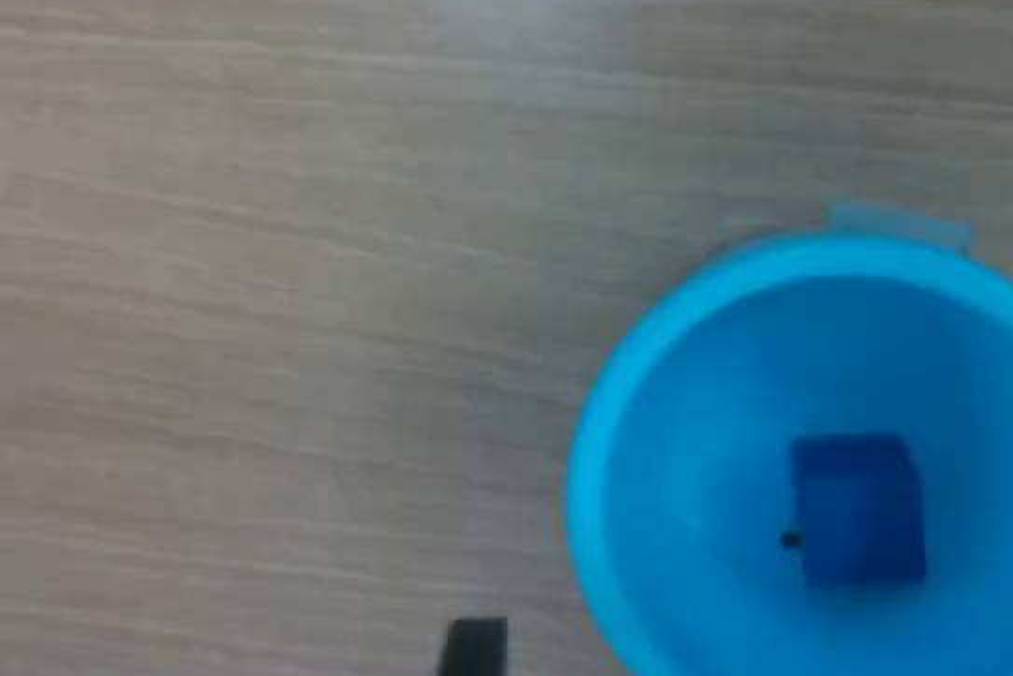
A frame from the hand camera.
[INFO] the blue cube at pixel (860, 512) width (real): 0.026 m
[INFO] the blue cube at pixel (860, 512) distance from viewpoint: 0.248 m
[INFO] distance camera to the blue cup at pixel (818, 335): 0.268 m
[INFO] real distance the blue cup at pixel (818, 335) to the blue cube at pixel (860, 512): 0.042 m
